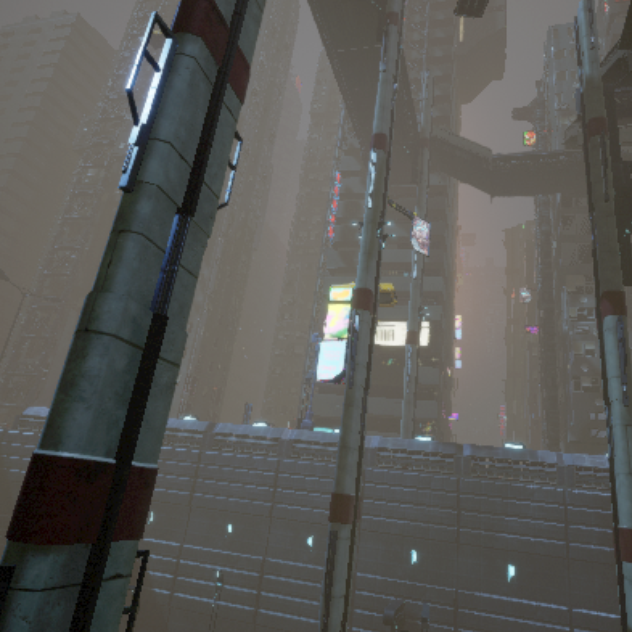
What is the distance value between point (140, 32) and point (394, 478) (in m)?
75.9

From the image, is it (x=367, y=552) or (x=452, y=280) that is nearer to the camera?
(x=367, y=552)

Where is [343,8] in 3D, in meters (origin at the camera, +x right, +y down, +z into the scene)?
(1.96, -21.38, 34.37)

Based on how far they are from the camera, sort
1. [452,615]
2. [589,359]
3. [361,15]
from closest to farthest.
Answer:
[452,615]
[361,15]
[589,359]

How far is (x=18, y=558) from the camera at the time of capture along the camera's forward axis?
707cm

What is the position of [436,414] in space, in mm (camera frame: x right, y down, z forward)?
(10618, 8398, 44900)

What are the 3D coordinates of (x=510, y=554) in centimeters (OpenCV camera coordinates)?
(1127, 1358, 2994)

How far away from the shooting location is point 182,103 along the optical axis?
31.1ft

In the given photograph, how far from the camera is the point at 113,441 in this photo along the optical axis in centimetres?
815

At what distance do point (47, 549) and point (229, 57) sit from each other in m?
9.48

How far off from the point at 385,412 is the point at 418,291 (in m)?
12.5

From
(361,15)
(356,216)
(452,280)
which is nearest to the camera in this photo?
(361,15)

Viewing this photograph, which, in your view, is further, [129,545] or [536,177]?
[536,177]

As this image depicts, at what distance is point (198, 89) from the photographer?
9.95 metres

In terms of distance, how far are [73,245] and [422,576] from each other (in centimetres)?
5571

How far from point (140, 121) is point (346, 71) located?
35052 millimetres

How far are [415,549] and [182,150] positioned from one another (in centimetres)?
2913

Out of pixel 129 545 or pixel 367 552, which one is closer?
pixel 129 545

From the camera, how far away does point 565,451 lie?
142 ft

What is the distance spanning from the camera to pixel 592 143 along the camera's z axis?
76.1 ft

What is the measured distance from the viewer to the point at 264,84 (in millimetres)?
76919

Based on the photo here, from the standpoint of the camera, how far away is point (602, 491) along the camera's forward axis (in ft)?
97.3

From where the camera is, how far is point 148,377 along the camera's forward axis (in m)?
8.66
